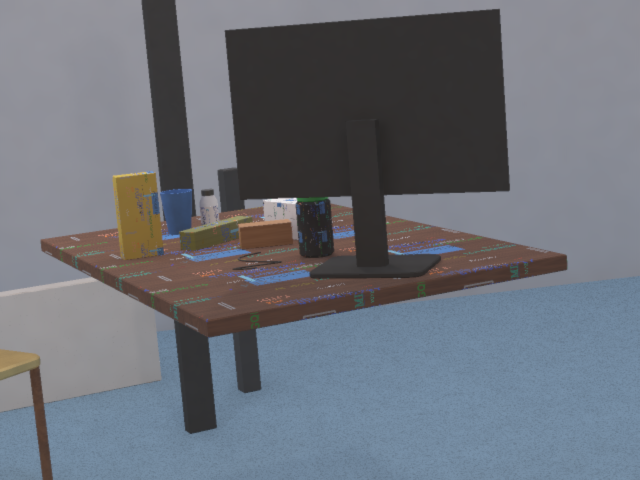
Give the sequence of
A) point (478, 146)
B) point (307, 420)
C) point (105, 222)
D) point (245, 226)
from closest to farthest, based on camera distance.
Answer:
1. point (478, 146)
2. point (245, 226)
3. point (307, 420)
4. point (105, 222)

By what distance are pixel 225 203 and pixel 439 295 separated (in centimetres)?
163.8

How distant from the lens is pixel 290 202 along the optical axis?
113.19 inches

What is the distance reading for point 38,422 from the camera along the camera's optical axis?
360.9 cm

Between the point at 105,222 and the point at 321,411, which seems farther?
the point at 105,222

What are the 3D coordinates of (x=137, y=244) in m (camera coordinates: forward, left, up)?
(2.798, 0.383, -0.009)

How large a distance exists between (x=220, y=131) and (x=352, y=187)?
10.804ft

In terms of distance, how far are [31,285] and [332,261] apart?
3.356 meters

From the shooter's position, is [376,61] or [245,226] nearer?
[376,61]

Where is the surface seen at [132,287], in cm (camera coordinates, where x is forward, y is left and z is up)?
(253.4, 35.7, -9.0)

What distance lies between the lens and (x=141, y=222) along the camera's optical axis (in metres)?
2.795

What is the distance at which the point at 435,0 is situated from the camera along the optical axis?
5.737 meters

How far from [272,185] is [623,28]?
3.756 meters

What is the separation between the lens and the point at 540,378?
4609mm

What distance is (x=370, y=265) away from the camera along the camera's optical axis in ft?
8.068

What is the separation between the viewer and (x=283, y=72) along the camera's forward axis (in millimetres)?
2471

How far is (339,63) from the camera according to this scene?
2433 millimetres

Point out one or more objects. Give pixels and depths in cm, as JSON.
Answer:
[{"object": "monitor", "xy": [370, 119], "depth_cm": 242.7}, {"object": "box", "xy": [138, 215], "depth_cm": 279.1}]
